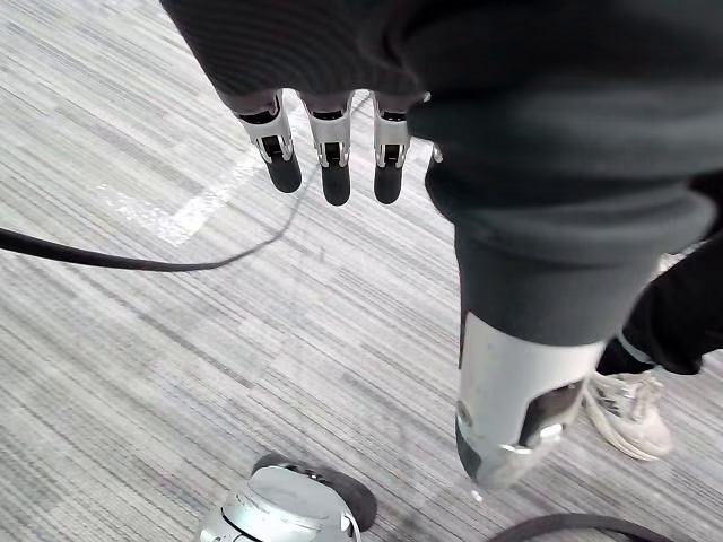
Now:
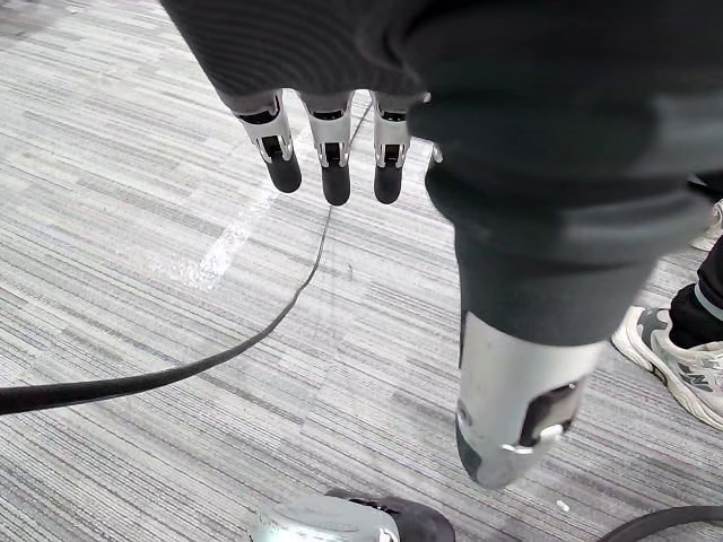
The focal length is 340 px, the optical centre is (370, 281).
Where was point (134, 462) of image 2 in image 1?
[75, 399]
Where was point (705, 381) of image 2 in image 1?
[616, 406]
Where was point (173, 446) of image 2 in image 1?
[117, 390]
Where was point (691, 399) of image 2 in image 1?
[602, 420]
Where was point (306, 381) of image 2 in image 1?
[262, 348]
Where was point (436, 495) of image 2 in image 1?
[366, 471]
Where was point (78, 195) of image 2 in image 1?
[54, 122]
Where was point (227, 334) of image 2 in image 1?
[190, 291]
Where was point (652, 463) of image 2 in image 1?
[560, 471]
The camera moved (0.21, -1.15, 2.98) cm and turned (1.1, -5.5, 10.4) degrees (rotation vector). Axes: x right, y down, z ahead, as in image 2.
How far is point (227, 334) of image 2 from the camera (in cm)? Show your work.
In image 1: (190, 291)
Lens distortion: small
Corrected for the turn = (190, 291) rotated by (-1.1, 5.5, -10.4) degrees = (235, 325)
Shift in y = 325 - 334 = -9 px, too small to triangulate
Estimated depth ≈ 60.5 cm
